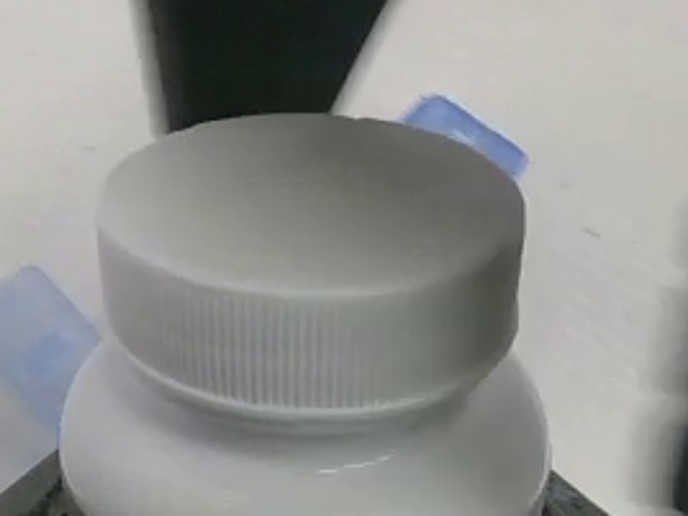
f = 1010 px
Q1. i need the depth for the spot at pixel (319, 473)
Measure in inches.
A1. 3.3

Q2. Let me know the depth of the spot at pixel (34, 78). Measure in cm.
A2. 34.4

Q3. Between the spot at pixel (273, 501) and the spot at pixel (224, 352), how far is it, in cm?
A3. 1.4

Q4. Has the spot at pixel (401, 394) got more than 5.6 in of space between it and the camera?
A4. Nope

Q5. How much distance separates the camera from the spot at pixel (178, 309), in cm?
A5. 7.9

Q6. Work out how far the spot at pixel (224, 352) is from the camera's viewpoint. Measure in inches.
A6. 3.1

